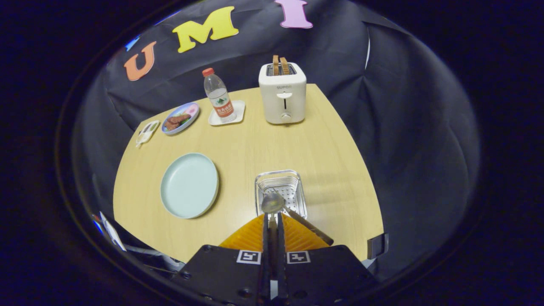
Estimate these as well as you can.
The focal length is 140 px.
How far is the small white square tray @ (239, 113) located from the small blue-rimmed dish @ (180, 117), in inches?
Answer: Around 10.8 in
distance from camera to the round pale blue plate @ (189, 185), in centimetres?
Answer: Around 32.0 cm
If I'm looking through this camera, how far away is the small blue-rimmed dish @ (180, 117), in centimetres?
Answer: Around 46.2 cm
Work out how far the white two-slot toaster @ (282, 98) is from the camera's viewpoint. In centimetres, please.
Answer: Around 30.1 cm
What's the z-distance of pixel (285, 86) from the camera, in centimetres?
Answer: Around 28.5 cm
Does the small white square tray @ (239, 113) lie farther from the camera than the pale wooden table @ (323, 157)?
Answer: Yes
